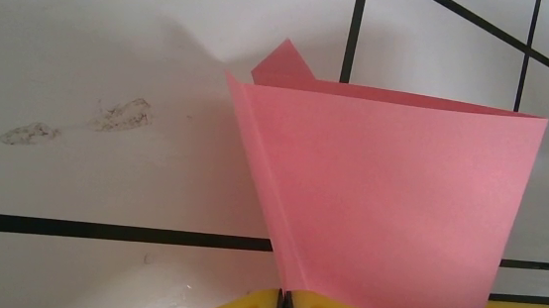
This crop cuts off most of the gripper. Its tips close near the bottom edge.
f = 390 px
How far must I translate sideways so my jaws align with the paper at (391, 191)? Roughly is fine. Best guess: 0.03 m to the right.
